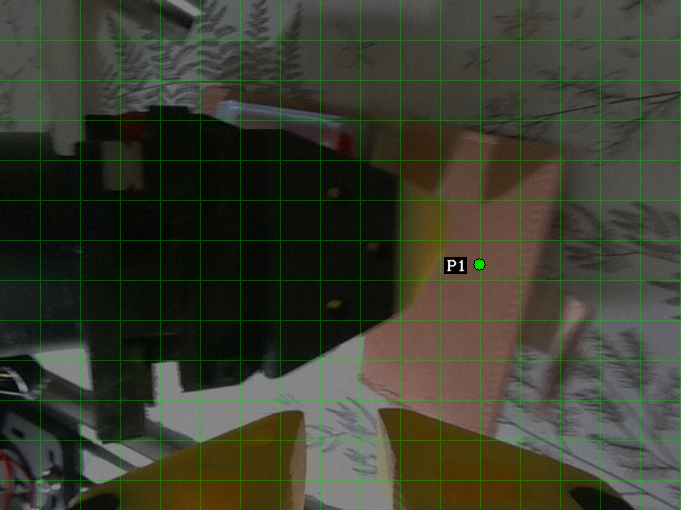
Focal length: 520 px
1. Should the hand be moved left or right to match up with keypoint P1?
That's right.
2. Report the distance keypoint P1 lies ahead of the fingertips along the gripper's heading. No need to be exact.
8 cm along the approach axis.
